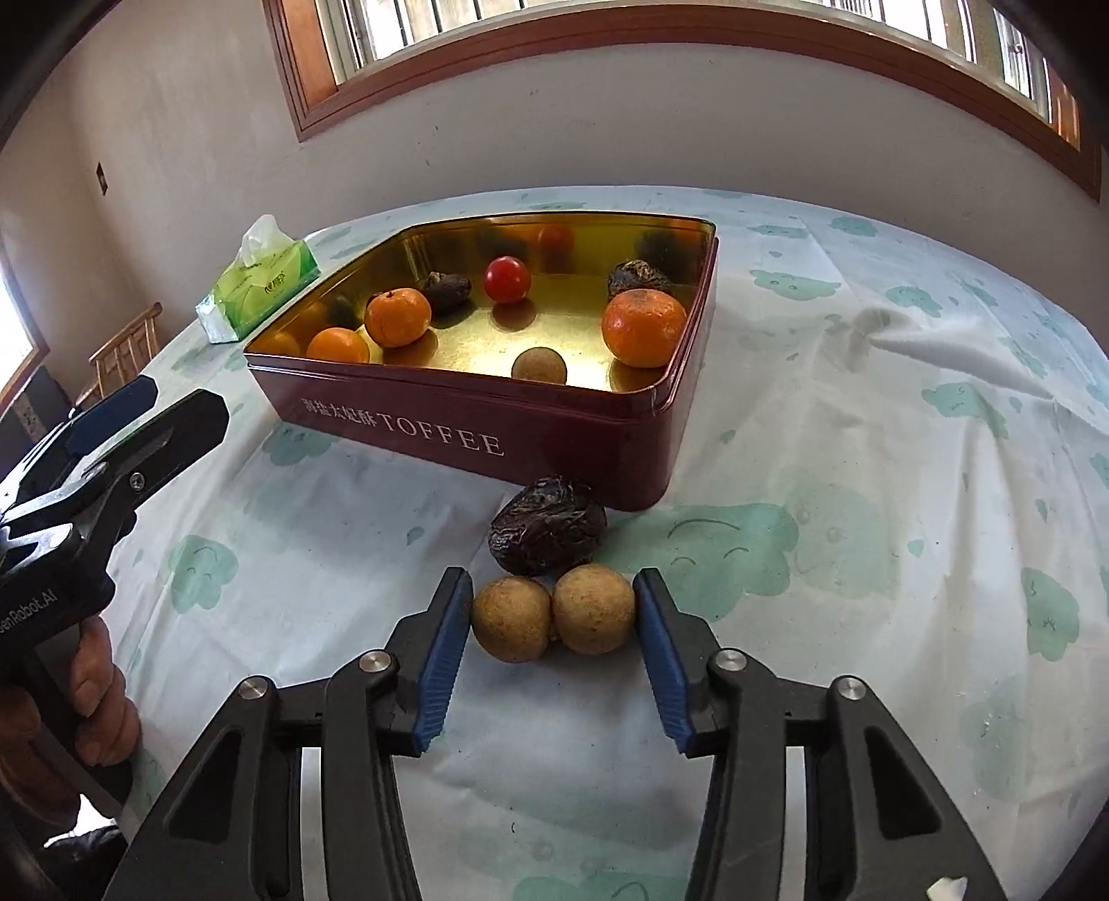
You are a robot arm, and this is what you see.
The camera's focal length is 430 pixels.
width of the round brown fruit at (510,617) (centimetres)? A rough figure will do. about 2 centimetres
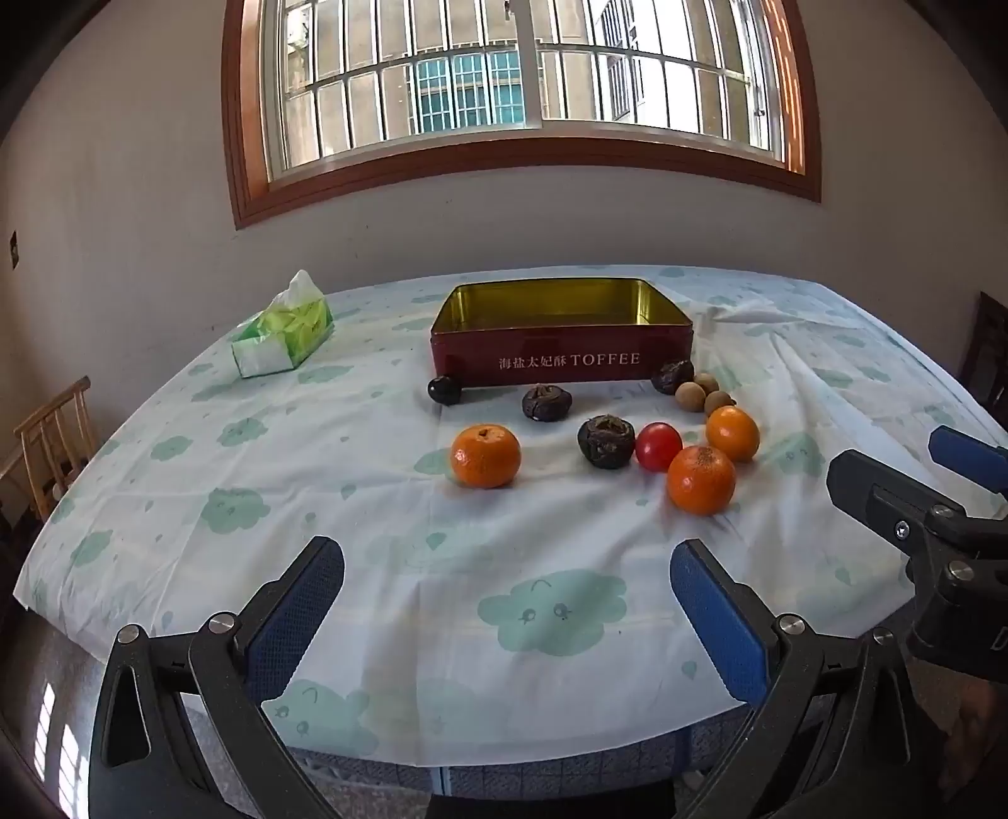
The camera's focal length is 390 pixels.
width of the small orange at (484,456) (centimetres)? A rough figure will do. about 5 centimetres
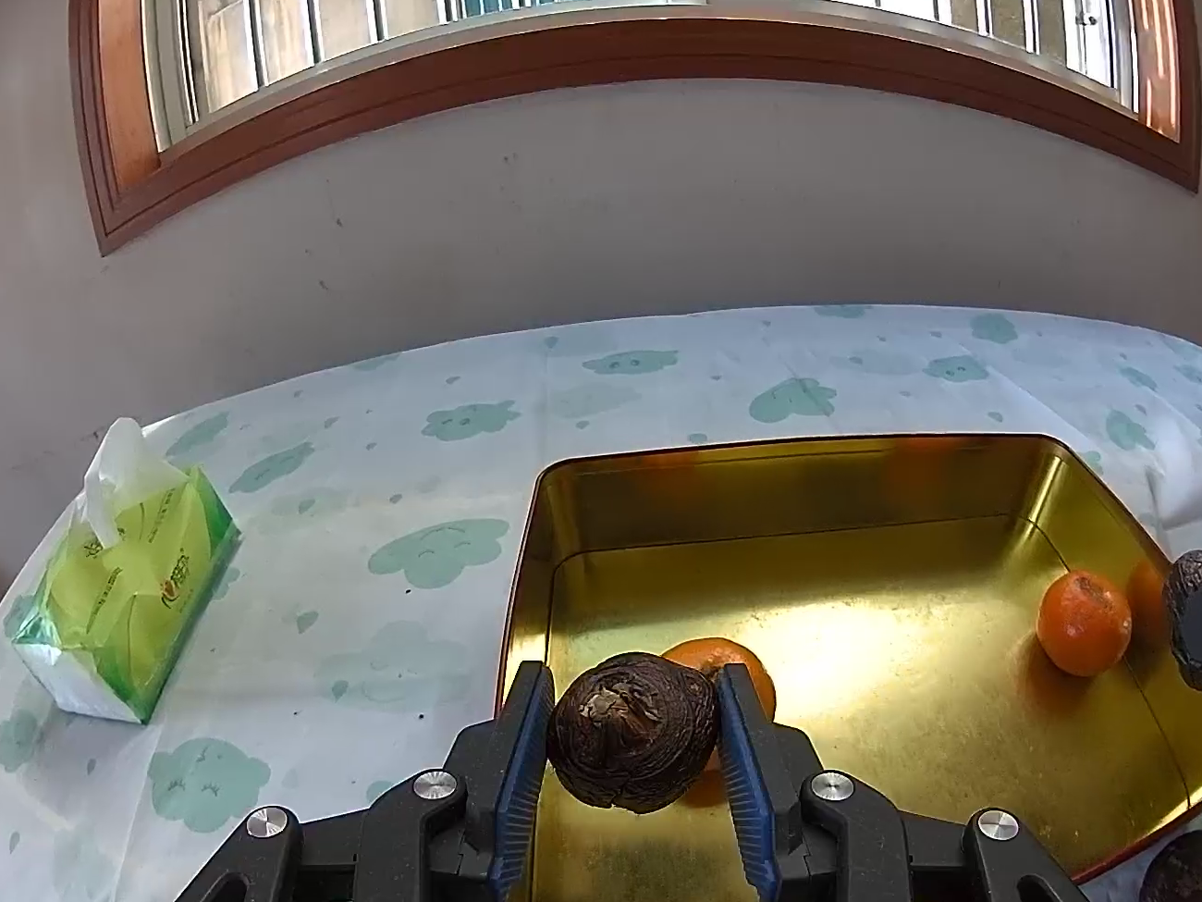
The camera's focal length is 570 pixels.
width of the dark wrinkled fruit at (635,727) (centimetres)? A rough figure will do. about 3 centimetres
